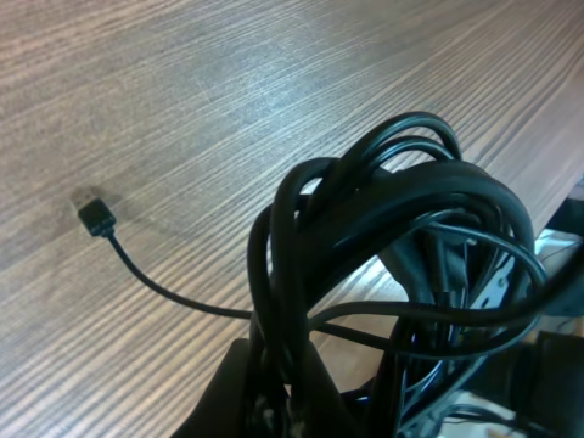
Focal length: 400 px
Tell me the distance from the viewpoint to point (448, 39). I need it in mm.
~392 mm
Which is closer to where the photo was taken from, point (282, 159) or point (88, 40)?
point (88, 40)
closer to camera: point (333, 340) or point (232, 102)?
point (232, 102)
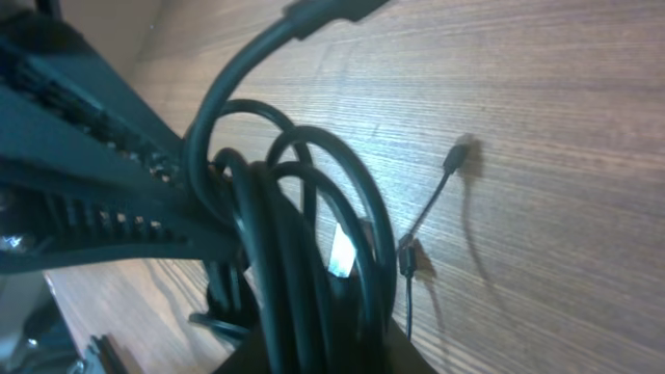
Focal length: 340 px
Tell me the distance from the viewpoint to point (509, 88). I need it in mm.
~239 mm
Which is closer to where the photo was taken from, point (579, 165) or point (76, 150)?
point (76, 150)
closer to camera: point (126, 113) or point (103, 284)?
point (126, 113)
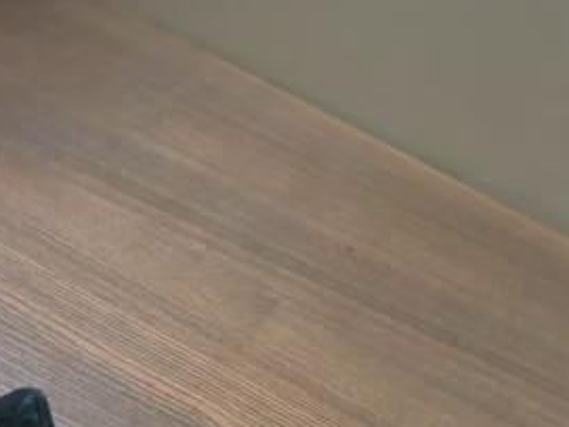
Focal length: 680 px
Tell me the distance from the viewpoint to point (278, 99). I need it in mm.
~621 mm
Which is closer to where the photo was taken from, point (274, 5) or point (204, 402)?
point (204, 402)
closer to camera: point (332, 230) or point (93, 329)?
point (93, 329)
